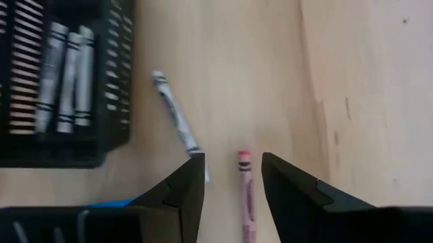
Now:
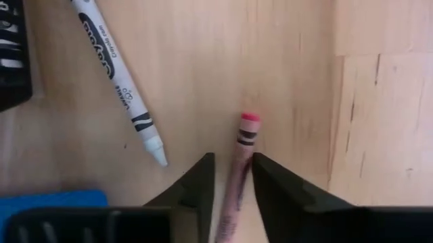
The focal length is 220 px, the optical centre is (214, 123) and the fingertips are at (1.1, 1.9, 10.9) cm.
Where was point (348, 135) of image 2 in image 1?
[337, 156]
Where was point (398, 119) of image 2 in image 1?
[374, 141]
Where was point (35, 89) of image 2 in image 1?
[131, 137]
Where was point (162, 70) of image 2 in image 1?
[206, 120]
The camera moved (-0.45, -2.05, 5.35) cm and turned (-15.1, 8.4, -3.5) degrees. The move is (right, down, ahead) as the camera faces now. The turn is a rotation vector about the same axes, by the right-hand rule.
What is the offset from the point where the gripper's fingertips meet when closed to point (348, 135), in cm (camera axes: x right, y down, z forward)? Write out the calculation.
Match in image 1: (337, 156)
Lens distortion: small
Without the rotation = (337, 156) rotated by (15.1, -8.4, 3.5) degrees = (296, 103)
Parallax in x = 296 - 348 = -52 px
Pixels from centre = 296 - 214 = 82 px
Depth = (focal length * move right - pixels from centre * move ahead) / parallax = (220 * (-0.45) - 82 * 5.35) / (-52) = (-99 - 438.7) / (-52) = -537.7 / (-52) = 10.3 cm
Right of the camera = (x - centre x) * depth / focal length = (348 - 214) * 10.3 / 220 = 6.3 cm
Down from the camera = (y - centre y) * depth / focal length = (135 - 123) * 10.3 / 220 = 0.6 cm
Offset = (right, down, depth) - fingertips = (6.3, 0.6, 10.3) - (1.1, 1.9, 10.9) = (5.2, -1.3, -0.6) cm
Between the fingers? no
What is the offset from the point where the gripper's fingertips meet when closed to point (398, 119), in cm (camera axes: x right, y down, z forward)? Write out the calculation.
Match in image 1: (374, 141)
Lens distortion: small
Without the rotation = (374, 141) rotated by (15.1, -8.4, 3.5) degrees = (331, 92)
Parallax in x = 331 - 398 = -67 px
Pixels from centre = 331 - 214 = 117 px
Depth = (focal length * move right - pixels from centre * move ahead) / parallax = (220 * (-0.45) - 117 * 5.35) / (-67) = (-99 - 625.95) / (-67) = -724.95 / (-67) = 10.8 cm
Right of the camera: about 9.2 cm
Down from the camera: about -0.2 cm
Offset = (right, down, depth) - fingertips = (9.2, -0.2, 10.8) - (1.1, 1.9, 10.9) = (8.1, -2.1, -0.1) cm
Between the fingers? no
